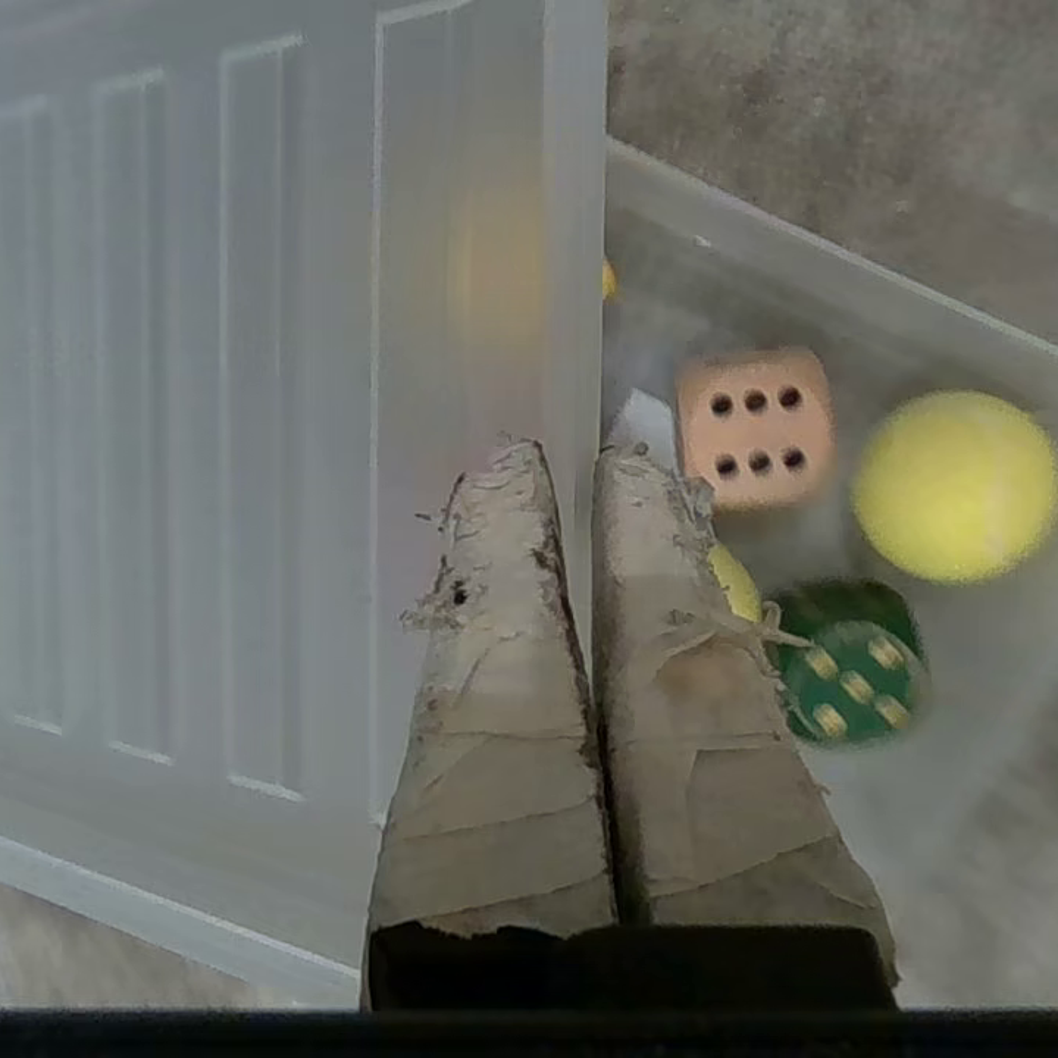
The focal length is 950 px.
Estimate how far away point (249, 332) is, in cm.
18.6
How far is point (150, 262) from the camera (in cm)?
19.4
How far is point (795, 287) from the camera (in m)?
0.35
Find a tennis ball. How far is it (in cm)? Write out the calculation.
Position in the image: (955, 485)
Edge pixels: (865, 454), (1055, 523)
Apparent size = √((1055 − 865)² + (523 − 454)²) = 202 px
Physical size ≈ 6.8 cm
Distance = focal length × physical size / apparent size = 950 × 6.8 / 202 = 32.0 cm
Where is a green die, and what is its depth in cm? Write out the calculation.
Position in the image: (851, 663)
Edge pixels: (835, 580), (856, 744)
Apparent size = √((856 − 835)² + (744 − 580)²) = 165 px
Physical size ≈ 6.1 cm
Distance = focal length × physical size / apparent size = 950 × 6.1 / 165 = 35.1 cm
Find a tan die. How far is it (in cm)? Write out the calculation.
Position in the image: (757, 431)
Edge pixels: (748, 352), (763, 509)
Apparent size = √((763 − 748)² + (509 − 352)²) = 158 px
Physical size ≈ 5.5 cm
Distance = focal length × physical size / apparent size = 950 × 5.5 / 158 = 33.1 cm
